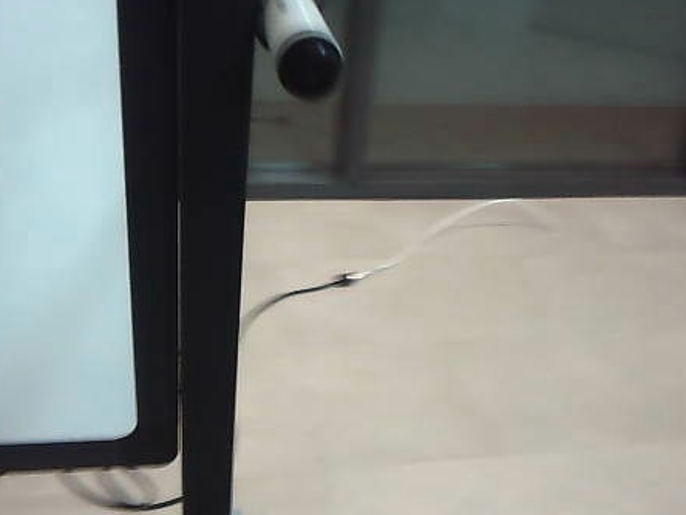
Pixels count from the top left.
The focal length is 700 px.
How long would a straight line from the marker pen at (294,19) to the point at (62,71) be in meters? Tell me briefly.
Straight line: 0.08 m.
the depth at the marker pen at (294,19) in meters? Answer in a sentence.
I'd estimate 0.16 m.
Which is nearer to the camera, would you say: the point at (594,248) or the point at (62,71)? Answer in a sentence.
The point at (62,71) is closer.
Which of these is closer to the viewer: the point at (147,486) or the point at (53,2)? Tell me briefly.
The point at (53,2), I think.
